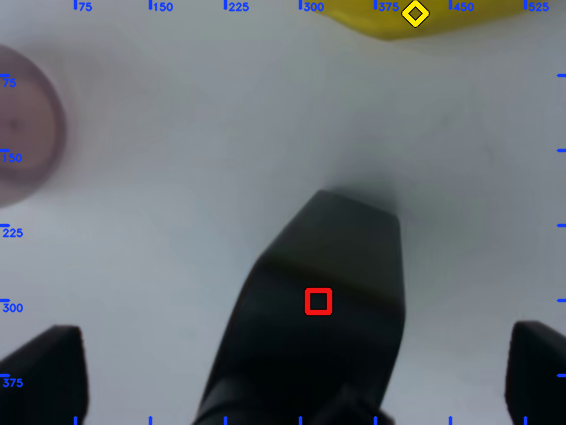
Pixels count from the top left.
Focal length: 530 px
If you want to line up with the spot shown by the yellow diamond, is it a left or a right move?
right
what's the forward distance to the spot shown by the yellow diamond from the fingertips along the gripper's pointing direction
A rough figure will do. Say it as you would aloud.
five centimetres
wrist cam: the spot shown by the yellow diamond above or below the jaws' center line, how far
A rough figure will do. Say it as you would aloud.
seven centimetres up
